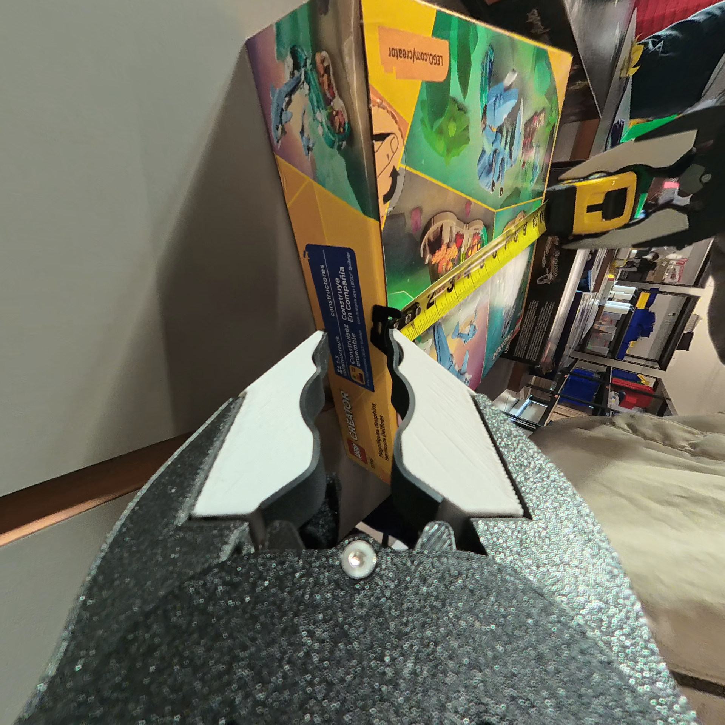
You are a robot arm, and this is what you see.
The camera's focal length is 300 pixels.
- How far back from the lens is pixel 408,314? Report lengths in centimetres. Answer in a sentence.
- The camera sees pixel 408,314 at a depth of 15.9 centimetres.
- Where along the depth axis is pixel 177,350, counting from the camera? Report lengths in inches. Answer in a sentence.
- In this image, the depth of pixel 177,350 is roughly 5.2 inches.
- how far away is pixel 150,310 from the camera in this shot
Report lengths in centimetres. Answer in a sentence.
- In camera coordinates, pixel 150,310 has a depth of 12.1 centimetres.
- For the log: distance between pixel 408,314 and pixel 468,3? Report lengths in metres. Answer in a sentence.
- Measured in 3D, the distance from pixel 408,314 to pixel 468,3 is 0.243 metres.
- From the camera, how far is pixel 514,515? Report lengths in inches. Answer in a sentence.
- Along the camera's viewing axis, pixel 514,515 is 2.5 inches out.
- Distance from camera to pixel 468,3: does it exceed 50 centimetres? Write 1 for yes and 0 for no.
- 0
